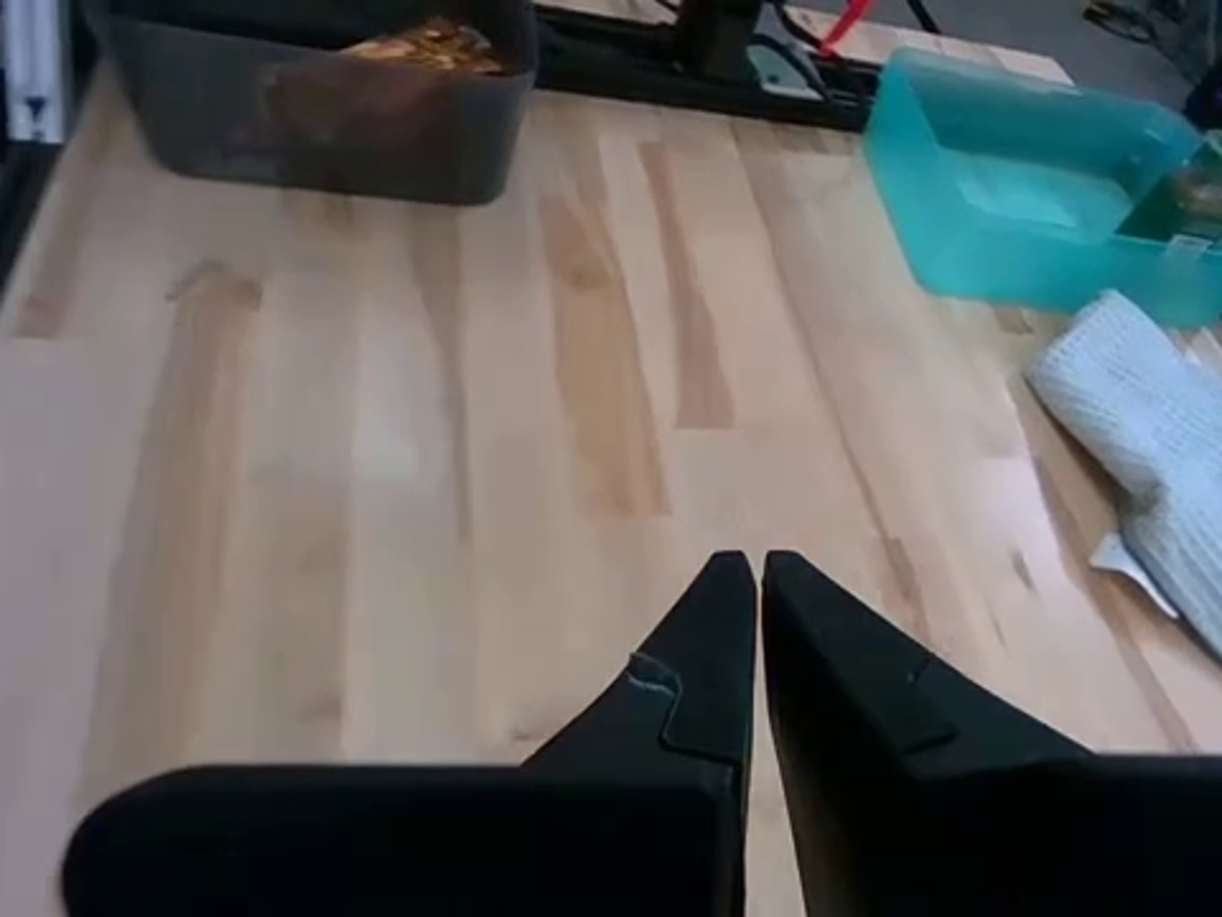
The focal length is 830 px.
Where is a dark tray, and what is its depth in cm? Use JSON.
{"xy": [263, 115], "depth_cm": 39.8}
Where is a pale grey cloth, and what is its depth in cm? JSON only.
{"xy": [1220, 497], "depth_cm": 43.2}
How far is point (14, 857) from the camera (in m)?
0.237
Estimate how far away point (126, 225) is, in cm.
38.7
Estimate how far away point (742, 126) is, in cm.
58.8
